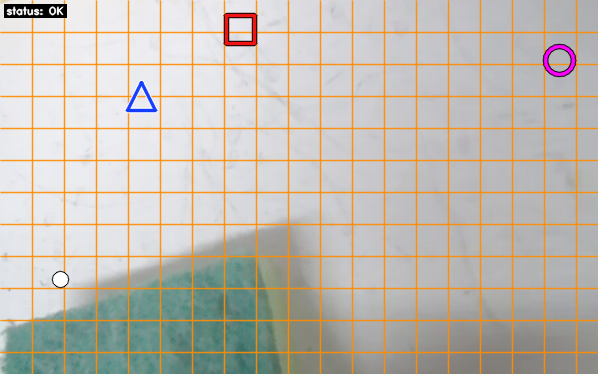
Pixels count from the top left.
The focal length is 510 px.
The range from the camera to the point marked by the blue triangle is 0.151 metres.
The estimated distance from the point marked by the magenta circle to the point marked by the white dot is 0.136 metres.
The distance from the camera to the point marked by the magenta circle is 0.108 metres.
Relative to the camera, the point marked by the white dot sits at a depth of 0.144 metres.
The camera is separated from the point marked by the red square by 0.142 metres.
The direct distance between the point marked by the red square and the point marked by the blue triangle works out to 0.035 metres.
